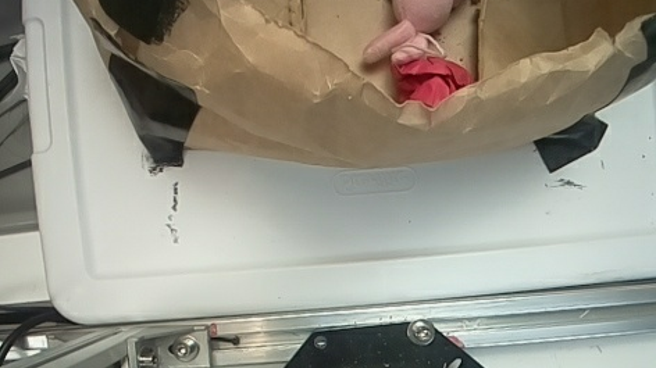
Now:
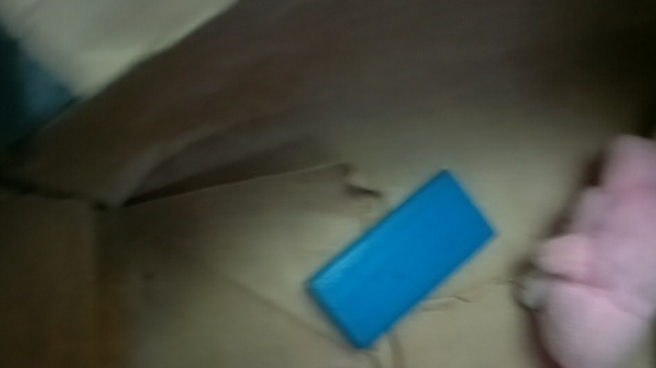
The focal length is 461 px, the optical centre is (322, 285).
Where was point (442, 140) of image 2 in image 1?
out of view
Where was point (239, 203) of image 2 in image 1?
out of view
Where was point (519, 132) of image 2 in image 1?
out of view
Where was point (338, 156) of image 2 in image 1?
out of view
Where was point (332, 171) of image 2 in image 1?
out of view
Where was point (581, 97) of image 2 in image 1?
out of view
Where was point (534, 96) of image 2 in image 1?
out of view
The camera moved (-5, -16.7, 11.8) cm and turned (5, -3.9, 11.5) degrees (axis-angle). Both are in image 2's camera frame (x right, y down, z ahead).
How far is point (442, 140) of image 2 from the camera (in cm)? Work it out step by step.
Match in image 1: out of view, so can't triangulate
Depth ≈ 17.3 cm
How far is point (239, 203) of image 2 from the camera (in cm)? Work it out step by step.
Match in image 1: out of view, so can't triangulate
Depth ≈ 17.4 cm
